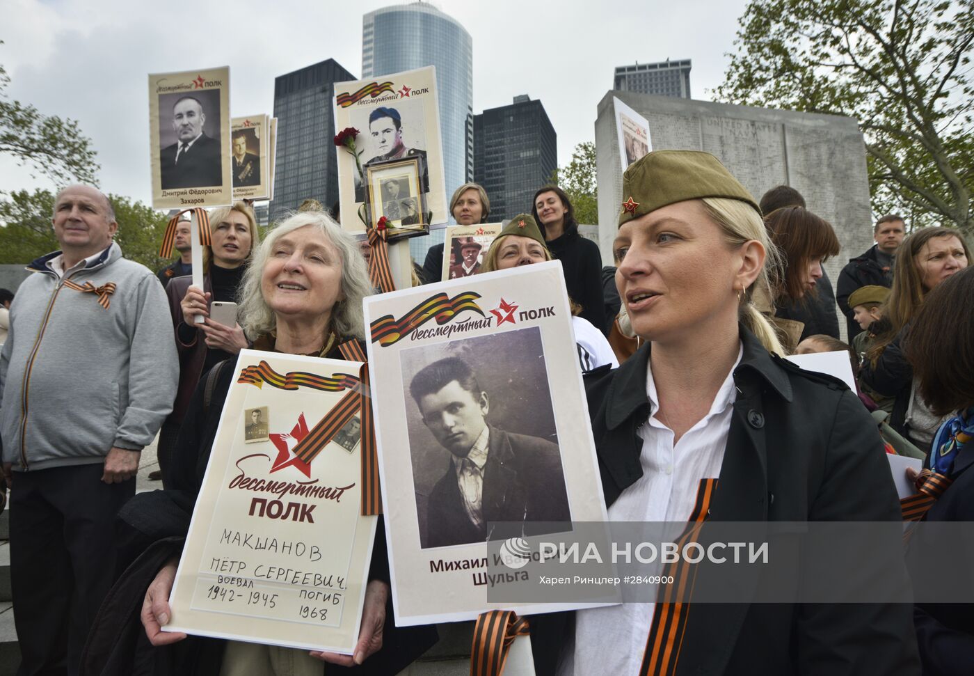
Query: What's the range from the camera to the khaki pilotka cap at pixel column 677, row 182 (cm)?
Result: The distance between the lens and the khaki pilotka cap at pixel column 677, row 182 is 97.5 centimeters.
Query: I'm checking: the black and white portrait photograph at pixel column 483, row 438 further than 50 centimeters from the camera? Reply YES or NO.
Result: YES
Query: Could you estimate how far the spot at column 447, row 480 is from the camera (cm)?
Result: The z-distance from the camera to the spot at column 447, row 480 is 95.2 centimeters.
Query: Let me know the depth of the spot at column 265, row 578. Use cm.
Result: Looking through the camera, the spot at column 265, row 578 is about 103.9 centimeters away.
